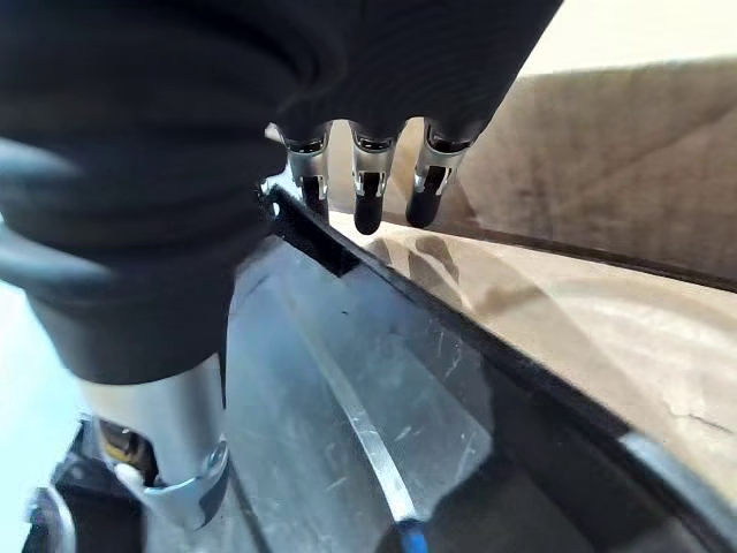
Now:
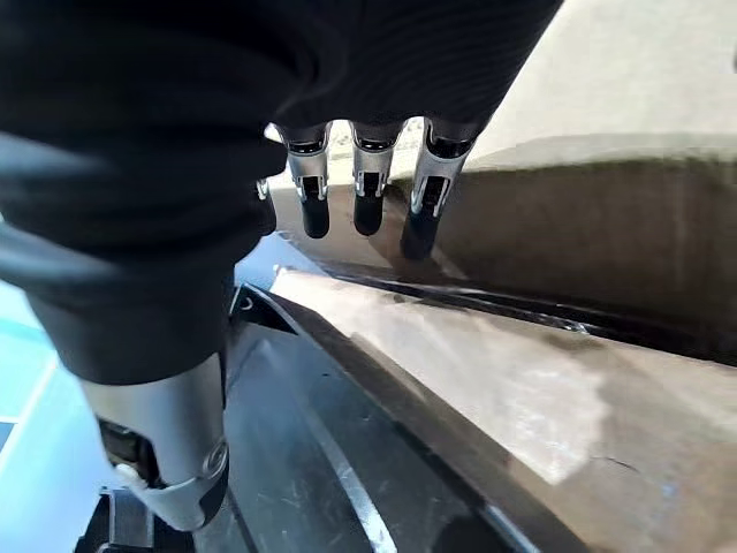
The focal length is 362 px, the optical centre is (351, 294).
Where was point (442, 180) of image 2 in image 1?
on the gripper
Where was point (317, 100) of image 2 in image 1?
on the gripper
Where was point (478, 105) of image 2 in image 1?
on the gripper
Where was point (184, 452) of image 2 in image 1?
on the gripper
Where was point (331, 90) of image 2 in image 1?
on the gripper
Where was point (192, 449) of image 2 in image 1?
on the gripper
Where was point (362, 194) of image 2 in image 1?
on the gripper
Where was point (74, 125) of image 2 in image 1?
on the gripper
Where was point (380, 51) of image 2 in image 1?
on the gripper
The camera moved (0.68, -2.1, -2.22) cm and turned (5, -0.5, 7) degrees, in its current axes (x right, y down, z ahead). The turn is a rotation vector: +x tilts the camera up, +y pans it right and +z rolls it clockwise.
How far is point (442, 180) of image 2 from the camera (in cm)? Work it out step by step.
Same point in image 1: it moves with the camera, so can't triangulate
Estimated depth ≈ 12.8 cm
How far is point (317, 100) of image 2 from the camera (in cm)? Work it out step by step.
Same point in image 1: it moves with the camera, so can't triangulate
Estimated depth ≈ 7.4 cm
